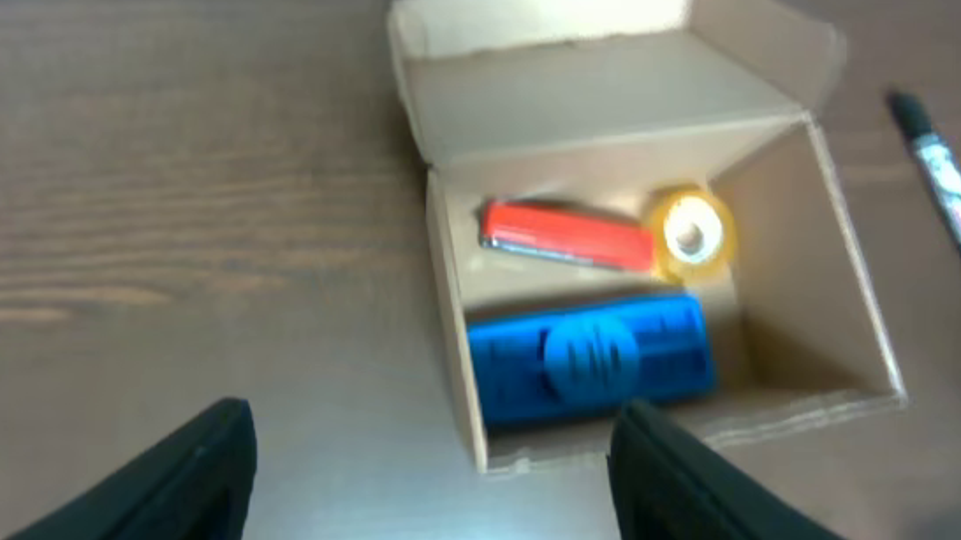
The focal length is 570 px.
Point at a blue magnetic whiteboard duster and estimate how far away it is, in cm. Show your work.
Pixel: (567, 361)
Edge pixels: (584, 306), (600, 410)
Apparent span = √((600 − 584)² + (410 − 306)²) = 105 px
Actual span ≈ 5.7 cm
Distance = focal length × actual span / apparent span = 570 × 5.7 / 105 = 30.9 cm
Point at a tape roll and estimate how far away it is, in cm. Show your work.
Pixel: (689, 220)
Edge pixels: (682, 191), (702, 278)
Apparent span = √((702 − 682)² + (278 − 191)²) = 89 px
Actual span ≈ 5.4 cm
Distance = focal length × actual span / apparent span = 570 × 5.4 / 89 = 34.6 cm
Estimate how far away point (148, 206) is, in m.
0.358
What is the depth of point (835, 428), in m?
0.338
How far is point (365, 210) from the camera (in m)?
0.361
